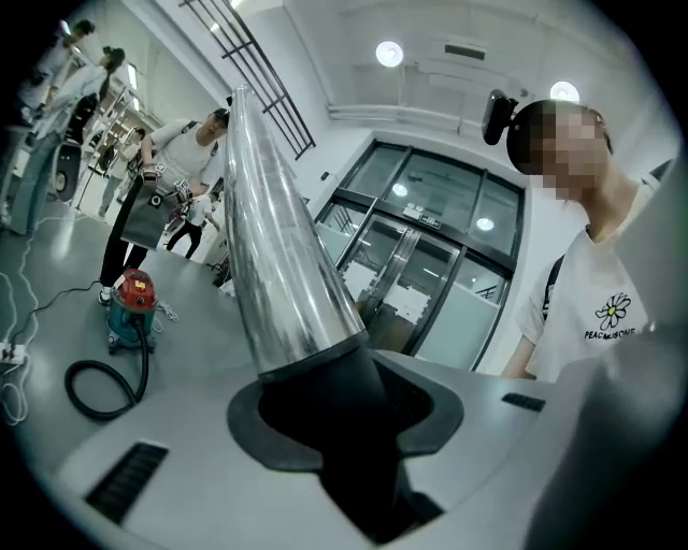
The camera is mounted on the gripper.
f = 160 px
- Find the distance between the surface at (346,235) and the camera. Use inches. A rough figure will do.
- 115 inches.
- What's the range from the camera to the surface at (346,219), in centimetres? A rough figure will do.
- 309 centimetres.
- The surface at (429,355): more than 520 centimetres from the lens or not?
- No.
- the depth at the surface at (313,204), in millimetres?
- 2931 millimetres.
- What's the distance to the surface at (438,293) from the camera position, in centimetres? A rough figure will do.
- 222 centimetres.
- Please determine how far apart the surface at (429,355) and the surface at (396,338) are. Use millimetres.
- 561 millimetres.
